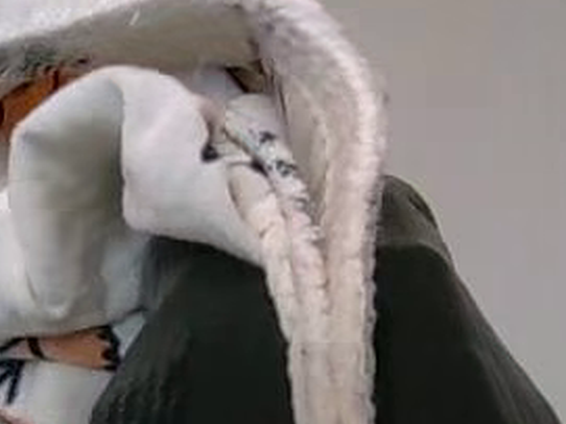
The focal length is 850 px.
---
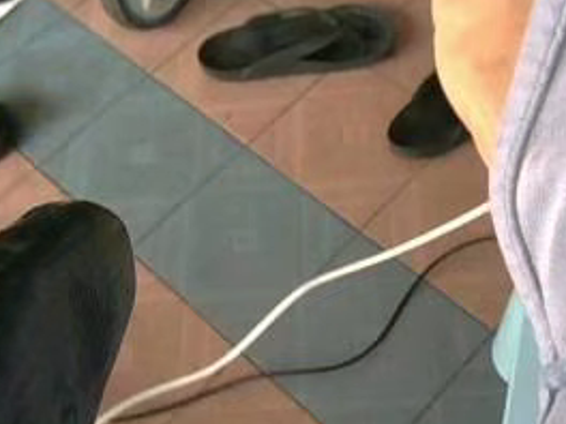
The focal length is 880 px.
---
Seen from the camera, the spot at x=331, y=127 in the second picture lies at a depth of 1022 mm.
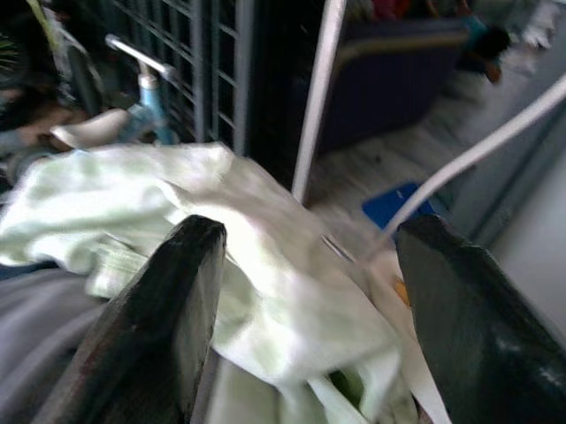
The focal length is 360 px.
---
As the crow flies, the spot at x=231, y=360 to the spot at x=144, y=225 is 91 mm.
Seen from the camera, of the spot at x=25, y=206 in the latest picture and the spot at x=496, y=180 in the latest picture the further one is the spot at x=496, y=180 in the latest picture.
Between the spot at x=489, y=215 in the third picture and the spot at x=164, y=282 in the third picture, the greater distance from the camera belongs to the spot at x=489, y=215 in the third picture.
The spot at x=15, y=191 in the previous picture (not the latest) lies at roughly 1060 mm from the camera.
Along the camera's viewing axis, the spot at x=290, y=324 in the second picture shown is 924 mm out.
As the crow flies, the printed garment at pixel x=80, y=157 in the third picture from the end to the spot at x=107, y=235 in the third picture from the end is 9 mm.
